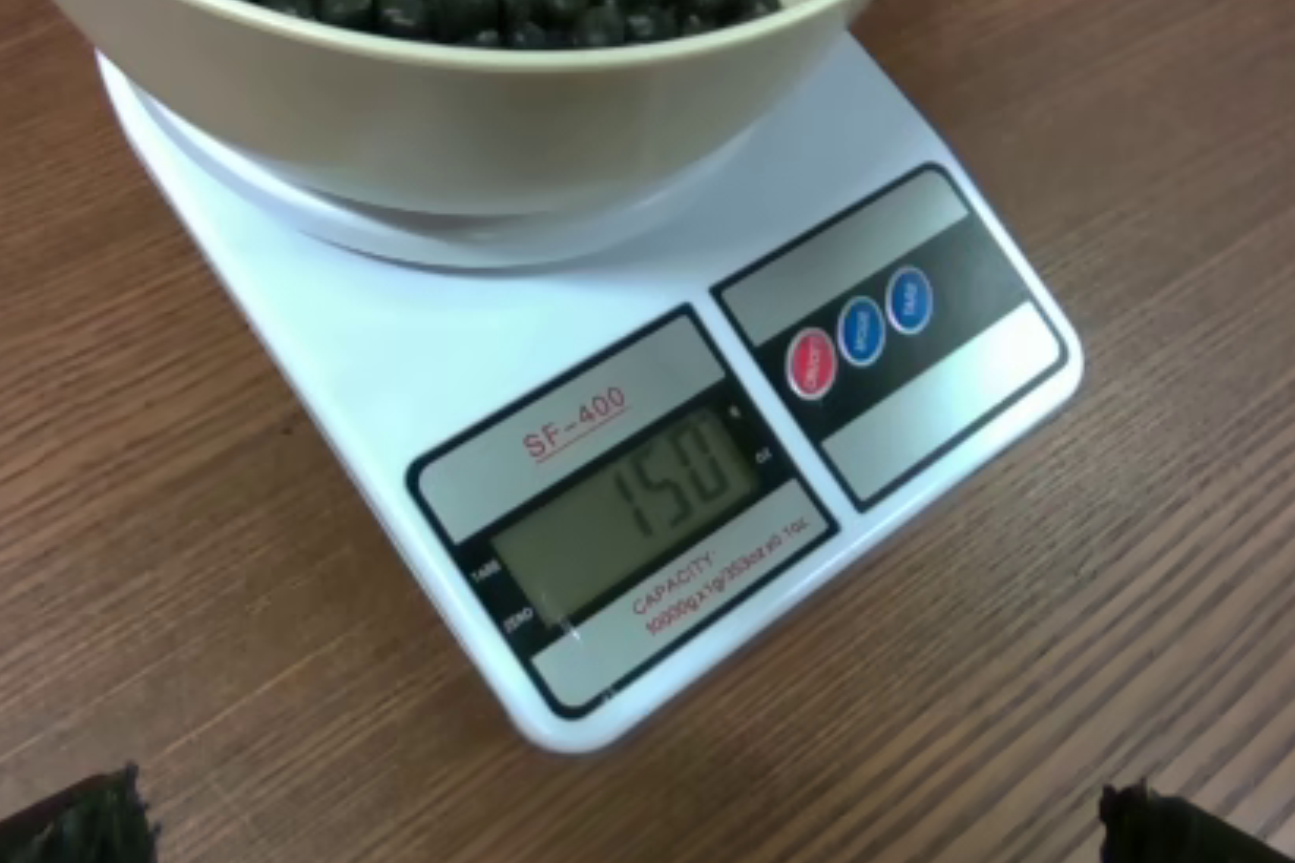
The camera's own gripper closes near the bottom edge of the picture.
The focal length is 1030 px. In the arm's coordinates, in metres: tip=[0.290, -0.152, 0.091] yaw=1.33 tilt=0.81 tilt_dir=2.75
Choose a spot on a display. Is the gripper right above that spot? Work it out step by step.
Display: pixel (672, 486)
Spot straight below the gripper: (558, 841)
Offset right in the image ~ 0.018 m
Offset up in the image ~ 0.065 m
Image right, in the arm's axes = (cos(yaw), sin(yaw)) = (cos(1.33), sin(1.33)) = (0.238, 0.971)
Image up, in the arm's axes = (-sin(yaw), cos(yaw)) = (-0.971, 0.238)
Move = offset right * image right + offset up * image up = 0.018 * (0.238, 0.971) + 0.065 * (-0.971, 0.238) = (-0.059, 0.033) m
Goal = tip + move = (0.290, -0.152) + (-0.059, 0.033) = (0.231, -0.119) m
Distance to move = sqrt((-0.059)**2 + 0.033**2) = 0.068 m
Lined up (within 0.02 m)? 0.068 >= 0.02, so no
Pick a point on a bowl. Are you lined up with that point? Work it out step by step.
Bowl: pixel (414, 127)
Spot straight below the gripper: (558, 841)
Offset right in the image ~ -0.030 m
Offset up in the image ~ 0.088 m
Image right, in the arm's axes = (cos(yaw), sin(yaw)) = (cos(1.33), sin(1.33)) = (0.238, 0.971)
Image up, in the arm's axes = (-sin(yaw), cos(yaw)) = (-0.971, 0.238)
Move = offset right * image right + offset up * image up = -0.030 * (0.238, 0.971) + 0.088 * (-0.971, 0.238) = (-0.093, -0.008) m
Goal = tip + move = (0.290, -0.152) + (-0.093, -0.008) = (0.197, -0.160) m
Distance to move = sqrt((-0.093)**2 + (-0.008)**2) = 0.093 m
Lined up (within 0.02 m)? 0.093 >= 0.02, so no
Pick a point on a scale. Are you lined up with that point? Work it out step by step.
Scale: pixel (644, 423)
Spot straight below the gripper: (558, 841)
Offset right in the image ~ 0.012 m
Offset up in the image ~ 0.077 m
Image right, in the arm's axes = (cos(yaw), sin(yaw)) = (cos(1.33), sin(1.33)) = (0.238, 0.971)
Image up, in the arm's axes = (-sin(yaw), cos(yaw)) = (-0.971, 0.238)
Move = offset right * image right + offset up * image up = 0.012 * (0.238, 0.971) + 0.077 * (-0.971, 0.238) = (-0.072, 0.030) m
Goal = tip + move = (0.290, -0.152) + (-0.072, 0.030) = (0.218, -0.122) m
Distance to move = sqrt((-0.072)**2 + 0.030**2) = 0.078 m
Lined up (within 0.02 m)? 0.078 >= 0.02, so no
